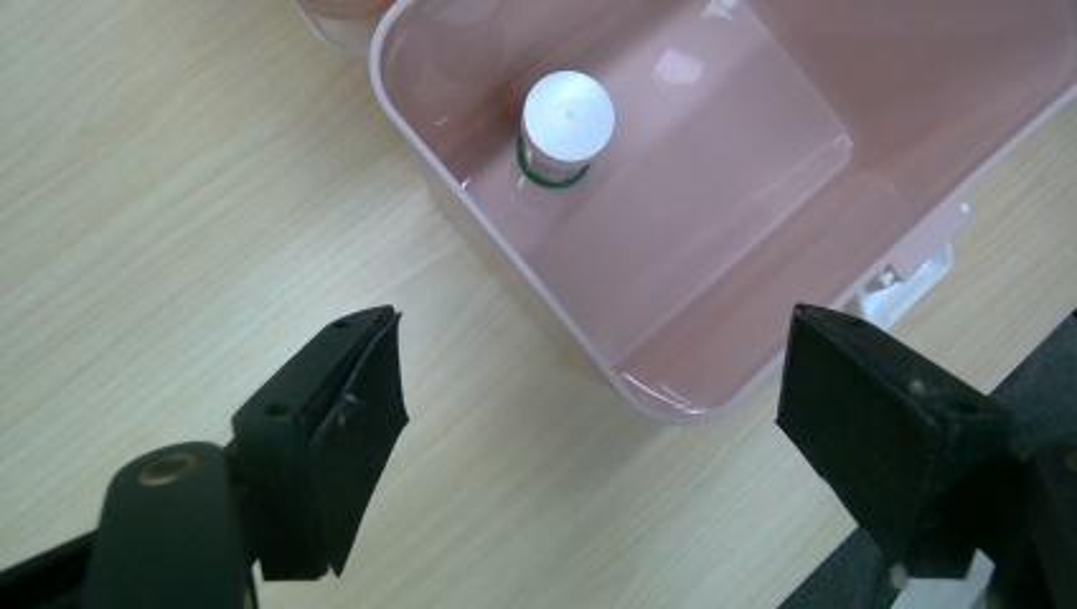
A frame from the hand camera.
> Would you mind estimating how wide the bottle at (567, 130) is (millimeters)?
38 mm.
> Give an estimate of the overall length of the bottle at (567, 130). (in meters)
0.058 m.
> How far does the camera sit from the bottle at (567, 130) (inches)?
9.3 in.
